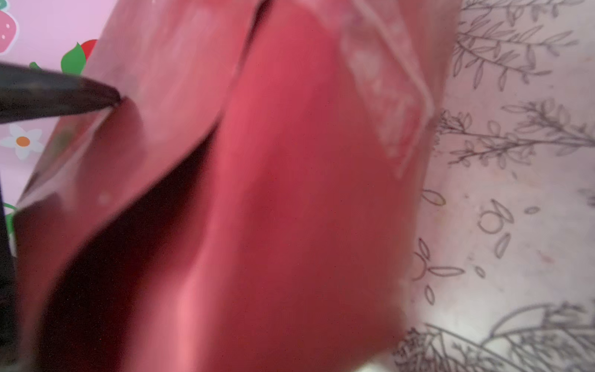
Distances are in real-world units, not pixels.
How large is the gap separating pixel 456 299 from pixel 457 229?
0.019 meters

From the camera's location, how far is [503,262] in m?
0.072

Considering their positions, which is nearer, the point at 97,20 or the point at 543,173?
the point at 543,173

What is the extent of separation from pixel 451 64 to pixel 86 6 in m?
0.656

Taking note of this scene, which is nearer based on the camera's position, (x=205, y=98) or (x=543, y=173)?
(x=205, y=98)

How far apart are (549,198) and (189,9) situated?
0.110 meters

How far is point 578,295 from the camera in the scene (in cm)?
6.3

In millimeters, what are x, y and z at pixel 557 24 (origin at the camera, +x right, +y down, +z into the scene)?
(83, -48, 83)

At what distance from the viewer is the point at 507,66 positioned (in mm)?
87

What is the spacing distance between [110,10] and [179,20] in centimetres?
62.0

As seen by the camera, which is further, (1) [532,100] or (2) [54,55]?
(2) [54,55]

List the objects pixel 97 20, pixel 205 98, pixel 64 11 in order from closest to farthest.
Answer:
1. pixel 205 98
2. pixel 64 11
3. pixel 97 20

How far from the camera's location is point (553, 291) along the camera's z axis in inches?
2.59

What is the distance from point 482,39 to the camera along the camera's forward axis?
9.4 cm

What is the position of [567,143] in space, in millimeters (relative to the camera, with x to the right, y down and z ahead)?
(75, -11, 73)

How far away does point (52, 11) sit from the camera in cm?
43.5

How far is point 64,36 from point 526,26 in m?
0.674

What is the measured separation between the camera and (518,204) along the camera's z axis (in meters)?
0.075

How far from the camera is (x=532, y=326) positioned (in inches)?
2.59

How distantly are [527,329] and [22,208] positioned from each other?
0.159 m

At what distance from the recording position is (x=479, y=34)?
0.096 m

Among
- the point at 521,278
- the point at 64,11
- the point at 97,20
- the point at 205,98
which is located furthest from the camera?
the point at 97,20

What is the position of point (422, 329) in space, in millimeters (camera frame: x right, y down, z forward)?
(37, 40, 77)
